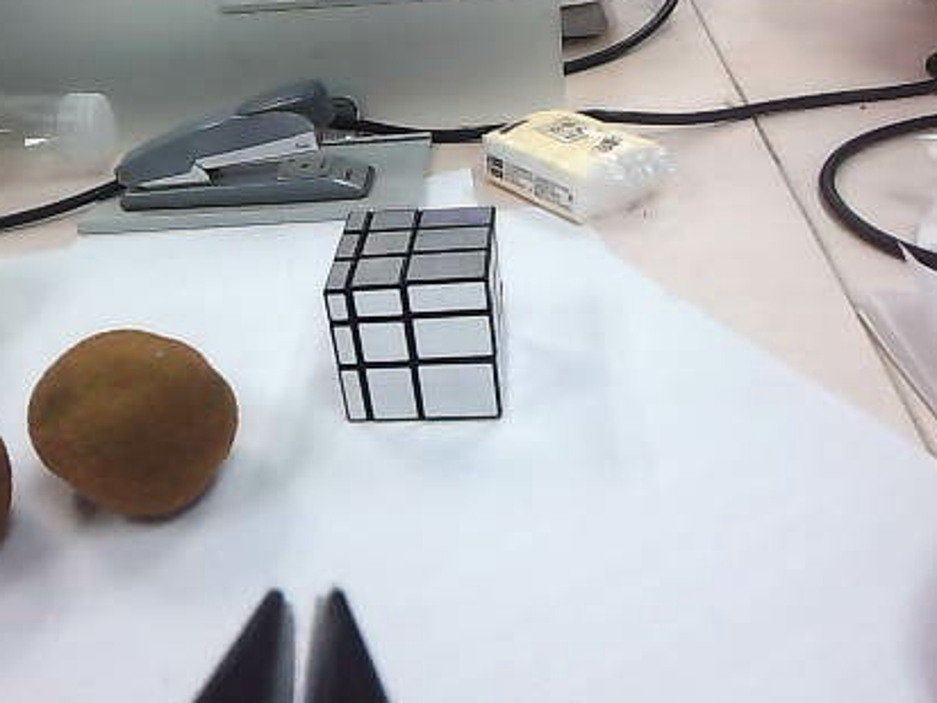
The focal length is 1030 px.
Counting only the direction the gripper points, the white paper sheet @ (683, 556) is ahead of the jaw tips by 14.5 centimeters.
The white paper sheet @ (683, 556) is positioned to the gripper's right.
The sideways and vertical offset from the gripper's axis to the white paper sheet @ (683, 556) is 8.9 centimeters to the right and 16.6 centimeters down.
